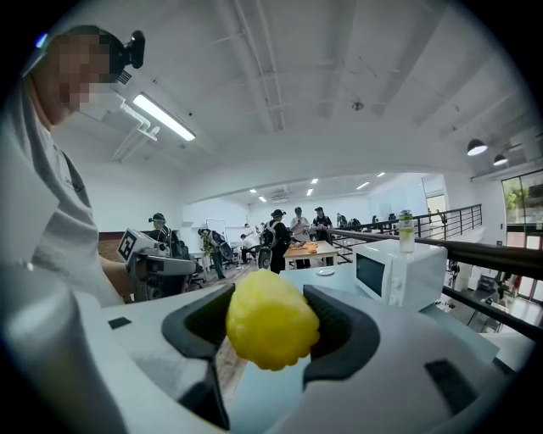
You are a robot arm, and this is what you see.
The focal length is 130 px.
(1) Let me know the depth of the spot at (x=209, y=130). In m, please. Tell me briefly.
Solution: The range from the camera to the spot at (x=209, y=130) is 2.25 metres.
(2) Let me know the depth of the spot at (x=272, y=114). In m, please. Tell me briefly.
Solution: The range from the camera to the spot at (x=272, y=114) is 2.12 metres.
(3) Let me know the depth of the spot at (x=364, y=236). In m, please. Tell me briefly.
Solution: The range from the camera to the spot at (x=364, y=236) is 1.09 metres.
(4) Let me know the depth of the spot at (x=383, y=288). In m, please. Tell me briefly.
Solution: The range from the camera to the spot at (x=383, y=288) is 0.39 metres.
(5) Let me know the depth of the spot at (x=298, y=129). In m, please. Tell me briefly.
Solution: The range from the camera to the spot at (x=298, y=129) is 2.55 metres.
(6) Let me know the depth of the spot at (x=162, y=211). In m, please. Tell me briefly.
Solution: The range from the camera to the spot at (x=162, y=211) is 2.42 metres.
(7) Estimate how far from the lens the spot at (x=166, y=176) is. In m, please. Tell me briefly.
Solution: Along the camera's viewing axis, the spot at (x=166, y=176) is 2.57 metres out.
